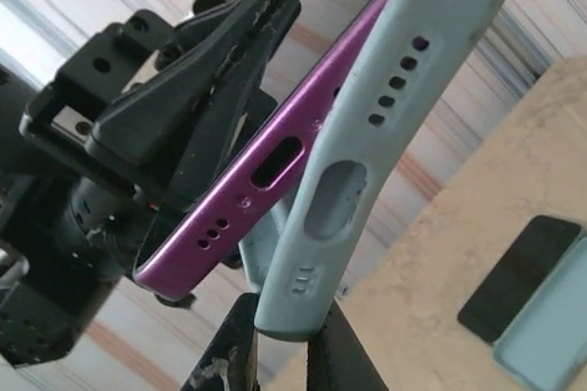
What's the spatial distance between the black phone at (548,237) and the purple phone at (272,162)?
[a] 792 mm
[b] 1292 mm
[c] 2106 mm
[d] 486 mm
[d]
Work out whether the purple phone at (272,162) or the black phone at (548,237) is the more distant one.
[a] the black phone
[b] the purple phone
[a]
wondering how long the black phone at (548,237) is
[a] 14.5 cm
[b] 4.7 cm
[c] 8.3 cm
[a]
